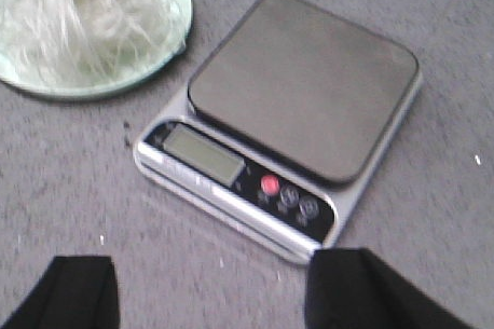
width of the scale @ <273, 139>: 14.2 cm.
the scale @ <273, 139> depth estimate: 36.0 cm.
